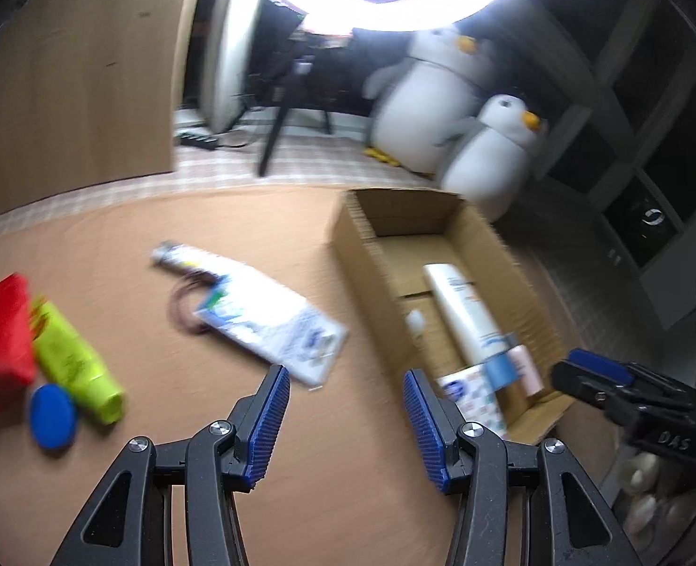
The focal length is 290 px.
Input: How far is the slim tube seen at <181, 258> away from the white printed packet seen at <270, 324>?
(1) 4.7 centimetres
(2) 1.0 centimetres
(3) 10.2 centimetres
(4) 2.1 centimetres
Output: (3) 10.2 centimetres
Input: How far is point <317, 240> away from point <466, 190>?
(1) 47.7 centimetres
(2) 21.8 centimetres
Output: (2) 21.8 centimetres
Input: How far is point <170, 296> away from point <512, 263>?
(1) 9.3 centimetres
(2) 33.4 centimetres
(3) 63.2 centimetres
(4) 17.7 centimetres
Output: (2) 33.4 centimetres
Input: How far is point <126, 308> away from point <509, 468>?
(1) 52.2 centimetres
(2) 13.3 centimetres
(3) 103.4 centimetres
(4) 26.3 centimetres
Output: (4) 26.3 centimetres
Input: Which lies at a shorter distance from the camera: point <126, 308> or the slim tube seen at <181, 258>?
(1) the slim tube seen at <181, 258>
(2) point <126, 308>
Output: (2) point <126, 308>
